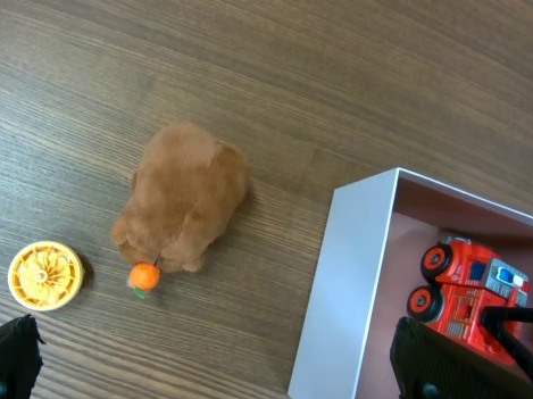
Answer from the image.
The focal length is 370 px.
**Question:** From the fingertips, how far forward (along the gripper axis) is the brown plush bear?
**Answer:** 147 millimetres

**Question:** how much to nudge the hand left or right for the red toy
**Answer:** right by 212 millimetres

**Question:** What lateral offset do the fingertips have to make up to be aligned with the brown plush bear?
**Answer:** left by 17 millimetres

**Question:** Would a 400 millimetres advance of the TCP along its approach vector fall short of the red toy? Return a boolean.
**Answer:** false

